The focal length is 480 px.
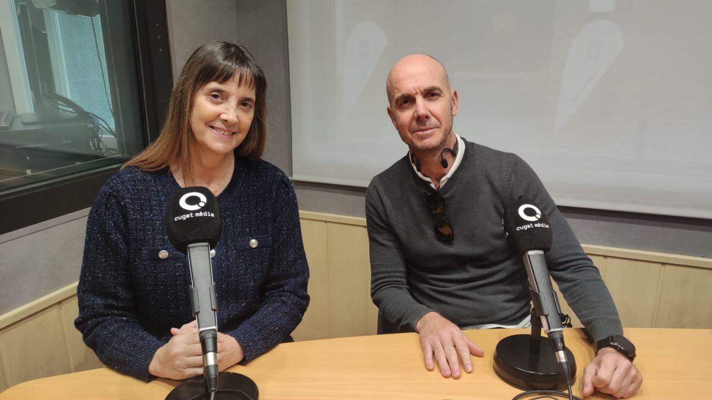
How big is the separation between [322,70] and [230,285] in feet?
4.22

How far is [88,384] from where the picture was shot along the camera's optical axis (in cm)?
100

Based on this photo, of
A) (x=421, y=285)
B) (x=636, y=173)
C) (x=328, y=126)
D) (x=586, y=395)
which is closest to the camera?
(x=586, y=395)

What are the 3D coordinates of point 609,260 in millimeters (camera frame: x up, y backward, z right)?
(-246, -1947, 1032)

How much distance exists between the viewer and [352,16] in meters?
2.13

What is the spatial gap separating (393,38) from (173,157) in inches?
46.4

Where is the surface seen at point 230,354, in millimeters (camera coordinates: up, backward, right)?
(-337, -1042, -274)

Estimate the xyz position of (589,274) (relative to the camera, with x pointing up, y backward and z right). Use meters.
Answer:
(-0.20, -1.29, 0.63)

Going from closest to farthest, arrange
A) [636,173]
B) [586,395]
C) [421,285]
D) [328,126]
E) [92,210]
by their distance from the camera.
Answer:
[586,395] < [92,210] < [421,285] < [636,173] < [328,126]

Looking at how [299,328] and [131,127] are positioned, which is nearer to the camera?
[131,127]

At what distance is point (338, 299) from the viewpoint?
2.50m

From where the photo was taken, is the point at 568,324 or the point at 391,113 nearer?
the point at 568,324

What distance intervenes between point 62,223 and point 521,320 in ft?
5.17

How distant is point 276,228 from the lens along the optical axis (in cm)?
137

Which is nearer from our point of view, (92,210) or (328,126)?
(92,210)

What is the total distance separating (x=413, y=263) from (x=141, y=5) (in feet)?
5.02

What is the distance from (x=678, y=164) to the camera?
70.2 inches

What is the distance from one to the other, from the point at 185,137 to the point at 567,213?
1.53 meters

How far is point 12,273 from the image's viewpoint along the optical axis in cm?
151

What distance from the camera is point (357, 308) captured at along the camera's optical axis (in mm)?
2469

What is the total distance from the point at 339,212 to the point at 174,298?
122 cm

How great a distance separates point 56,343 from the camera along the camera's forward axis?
5.45 feet

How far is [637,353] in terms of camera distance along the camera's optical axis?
1093mm
